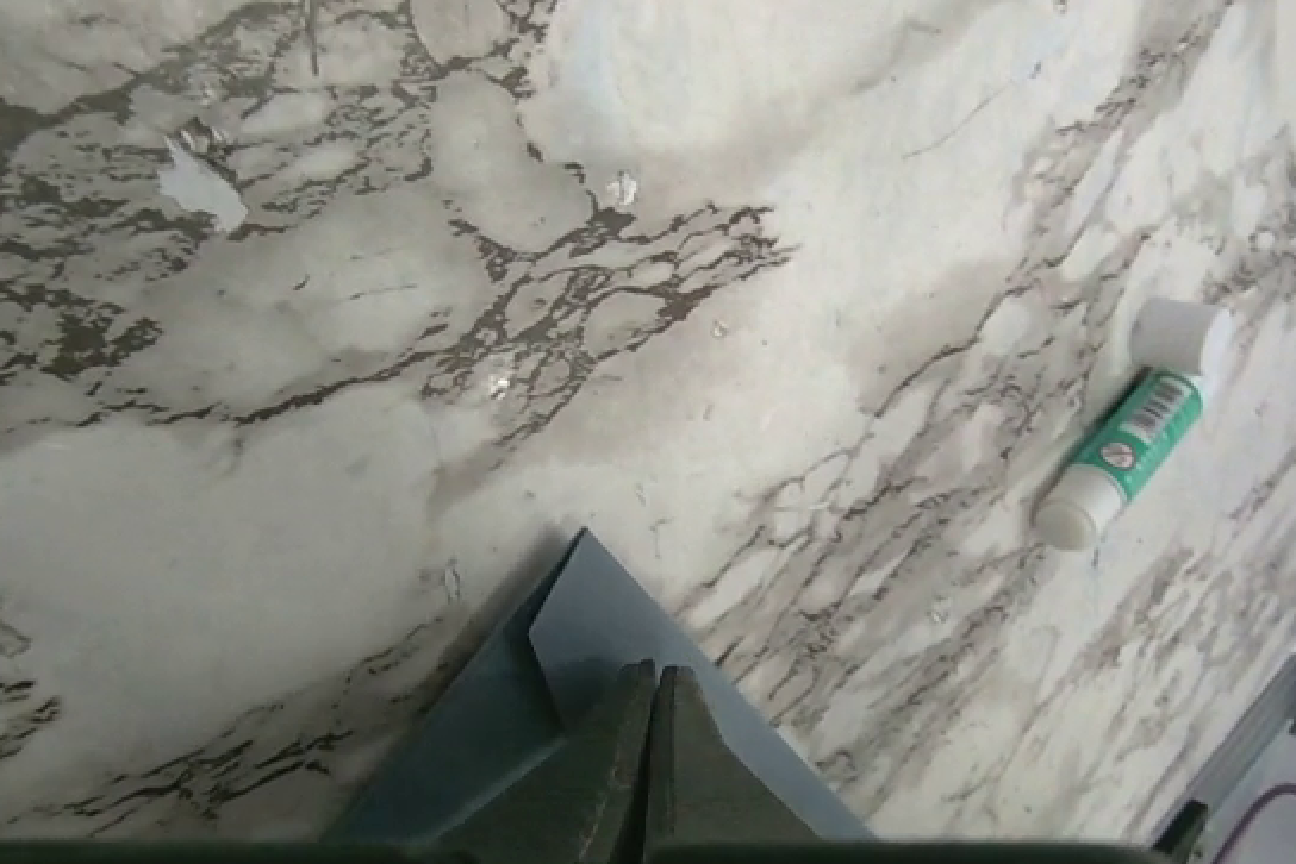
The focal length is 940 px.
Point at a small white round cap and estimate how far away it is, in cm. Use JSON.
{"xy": [1082, 503], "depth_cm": 25.2}
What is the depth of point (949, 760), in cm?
28.4
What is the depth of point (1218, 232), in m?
0.292
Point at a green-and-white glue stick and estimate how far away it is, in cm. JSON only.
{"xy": [1182, 341], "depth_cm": 26.4}
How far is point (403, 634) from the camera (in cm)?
12.9
